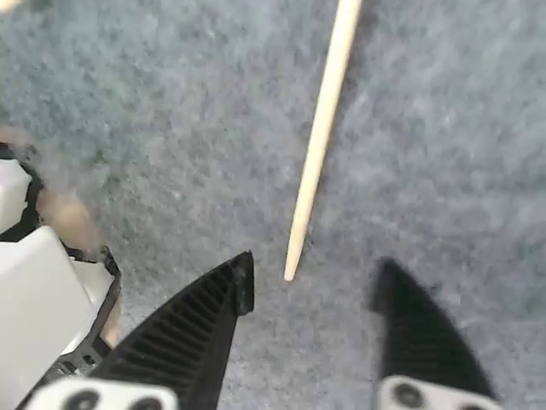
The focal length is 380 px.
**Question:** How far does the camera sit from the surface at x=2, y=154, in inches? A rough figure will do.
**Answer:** I'd estimate 6 inches.

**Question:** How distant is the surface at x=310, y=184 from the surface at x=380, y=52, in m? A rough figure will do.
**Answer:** About 0.05 meters, straight-line.

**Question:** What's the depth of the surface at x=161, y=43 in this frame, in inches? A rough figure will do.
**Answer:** 5 inches.

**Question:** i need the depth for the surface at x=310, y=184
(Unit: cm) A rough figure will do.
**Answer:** It's about 13 centimeters away.

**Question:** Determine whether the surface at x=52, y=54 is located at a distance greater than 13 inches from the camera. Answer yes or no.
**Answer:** No.

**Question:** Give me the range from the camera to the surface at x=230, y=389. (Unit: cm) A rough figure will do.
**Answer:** The surface at x=230, y=389 sits about 20 centimeters away.

